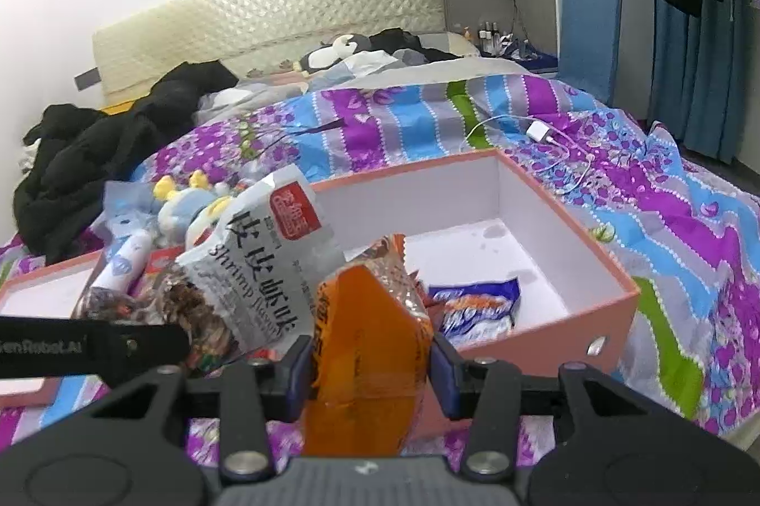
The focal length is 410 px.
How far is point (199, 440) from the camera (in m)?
0.38
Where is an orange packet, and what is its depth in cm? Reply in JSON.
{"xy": [372, 324], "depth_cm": 11.5}
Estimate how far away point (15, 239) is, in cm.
88.0
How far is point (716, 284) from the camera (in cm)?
36.4
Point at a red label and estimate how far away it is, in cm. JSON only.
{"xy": [292, 208], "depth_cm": 25.1}
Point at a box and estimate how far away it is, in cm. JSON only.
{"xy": [474, 219], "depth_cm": 63.0}
